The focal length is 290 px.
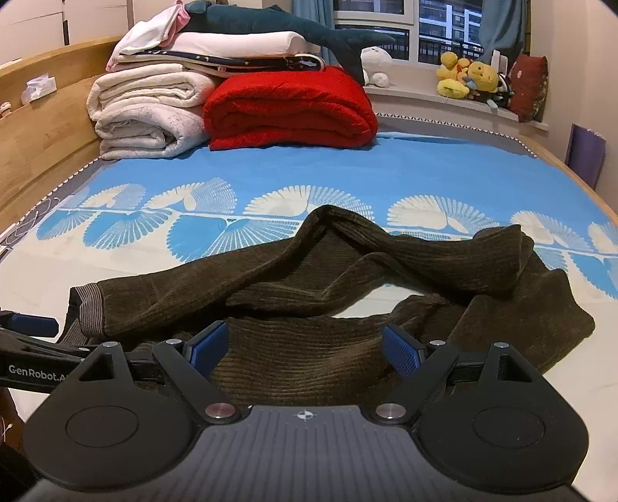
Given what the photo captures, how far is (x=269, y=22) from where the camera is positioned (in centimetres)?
78.3

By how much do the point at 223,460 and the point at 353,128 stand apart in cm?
90.3

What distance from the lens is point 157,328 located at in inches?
12.56

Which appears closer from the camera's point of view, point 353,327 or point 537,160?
point 353,327

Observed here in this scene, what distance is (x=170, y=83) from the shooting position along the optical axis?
2.673 ft

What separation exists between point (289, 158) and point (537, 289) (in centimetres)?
72.6

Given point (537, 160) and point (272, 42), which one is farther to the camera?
point (537, 160)

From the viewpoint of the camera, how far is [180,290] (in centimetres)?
36.5

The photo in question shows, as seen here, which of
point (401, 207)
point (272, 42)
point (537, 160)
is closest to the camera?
point (401, 207)

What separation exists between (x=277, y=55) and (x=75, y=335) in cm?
93.6

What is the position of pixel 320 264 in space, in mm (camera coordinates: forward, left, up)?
(452, -19, -9)

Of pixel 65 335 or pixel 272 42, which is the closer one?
pixel 65 335

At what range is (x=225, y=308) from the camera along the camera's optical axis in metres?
0.37

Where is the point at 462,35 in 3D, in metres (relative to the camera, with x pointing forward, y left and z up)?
(1.390, -1.132, 1.630)

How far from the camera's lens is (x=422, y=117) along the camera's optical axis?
116.4 cm

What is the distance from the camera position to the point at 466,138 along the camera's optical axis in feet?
3.29

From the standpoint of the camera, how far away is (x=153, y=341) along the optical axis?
32.0cm

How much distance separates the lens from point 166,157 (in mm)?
915

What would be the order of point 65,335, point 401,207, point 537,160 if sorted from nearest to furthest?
point 65,335 → point 401,207 → point 537,160

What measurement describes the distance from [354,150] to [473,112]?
2.526 ft

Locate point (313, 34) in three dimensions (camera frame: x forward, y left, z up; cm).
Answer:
(79.8, -1.9, 79.5)

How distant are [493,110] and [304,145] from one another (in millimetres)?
984

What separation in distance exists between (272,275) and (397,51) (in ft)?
6.89
